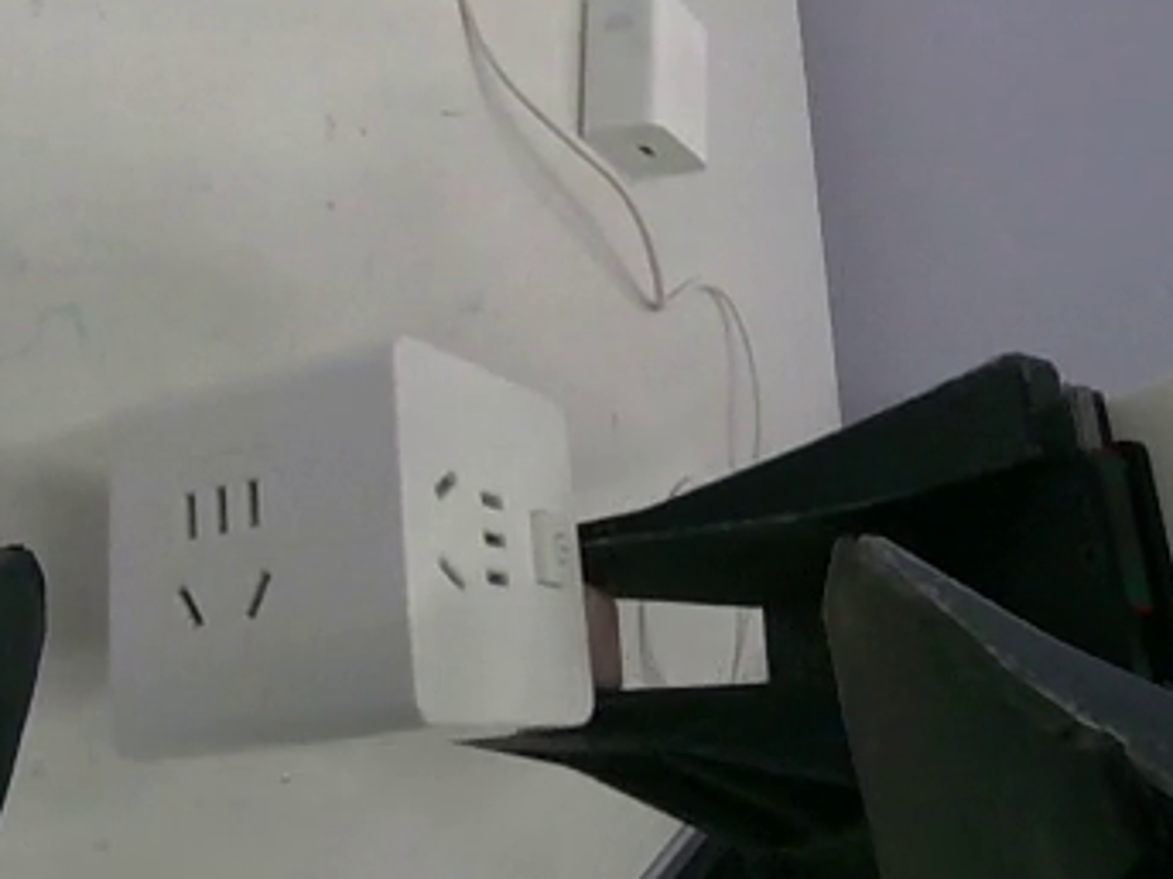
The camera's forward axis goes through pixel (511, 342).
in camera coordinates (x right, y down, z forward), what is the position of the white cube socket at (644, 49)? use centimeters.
(4.7, -10.4, 47.2)

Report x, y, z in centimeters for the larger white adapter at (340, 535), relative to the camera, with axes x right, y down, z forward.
(-2.5, 2.8, 19.5)

